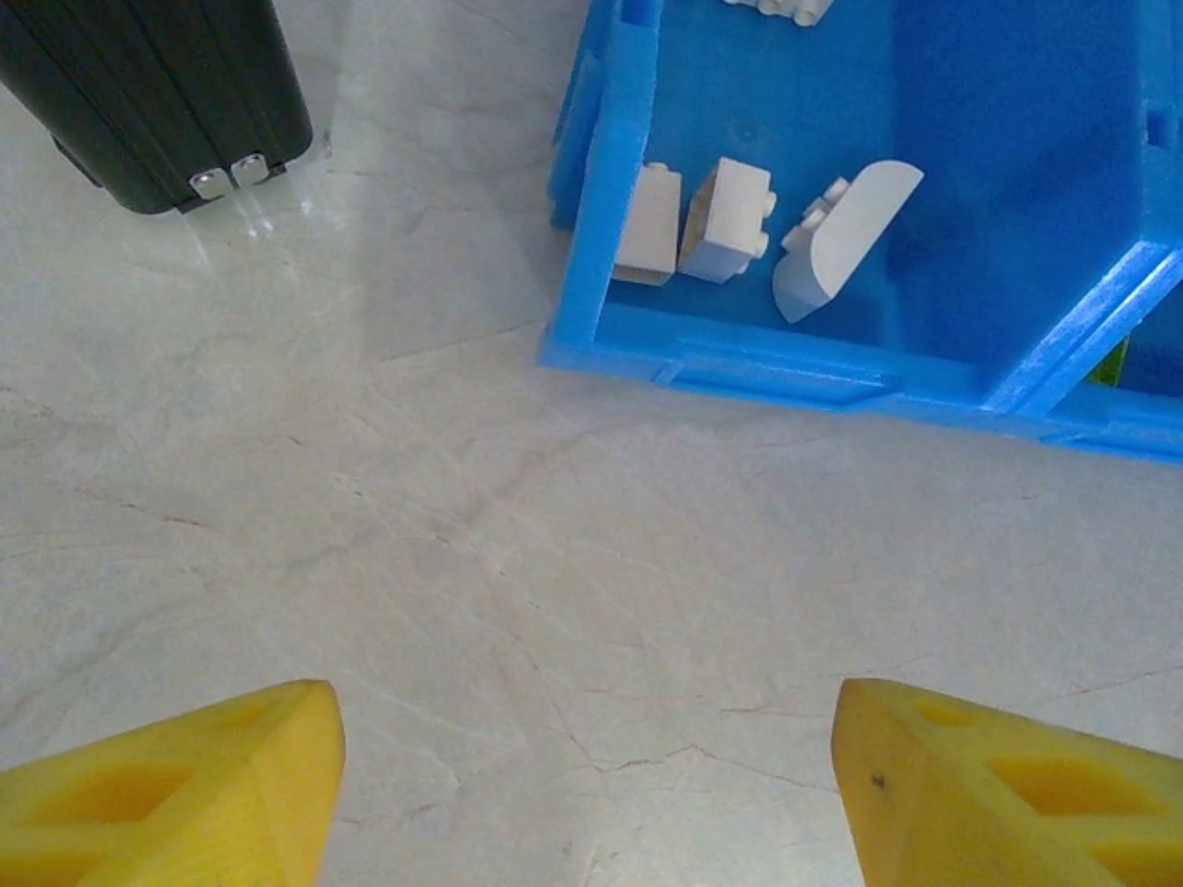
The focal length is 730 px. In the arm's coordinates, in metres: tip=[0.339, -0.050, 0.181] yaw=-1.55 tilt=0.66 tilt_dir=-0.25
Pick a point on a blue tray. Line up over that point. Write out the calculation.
Blue tray: at (1032, 248)
Spot straight below the gripper: (485, 631)
Offset right in the picture: about 0.155 m
Offset up in the picture: about 0.115 m
Picture right, in the arm's axes = (cos(yaw), sin(yaw)) = (cos(-1.55), sin(-1.55)) = (0.021, -1.000)
Picture up, in the arm's axes = (-sin(yaw), cos(yaw)) = (1.000, 0.021)
Move = offset right * picture right + offset up * picture up = 0.155 * (0.021, -1.000) + 0.115 * (1.000, 0.021) = (0.118, -0.153) m
Target = tip + move = (0.339, -0.050) + (0.118, -0.153) = (0.457, -0.203) m
Distance to move = sqrt(0.118^2 + (-0.153)^2) = 0.193 m
Lined up before moving (within 0.02 m)? 0.193 >= 0.02, so no
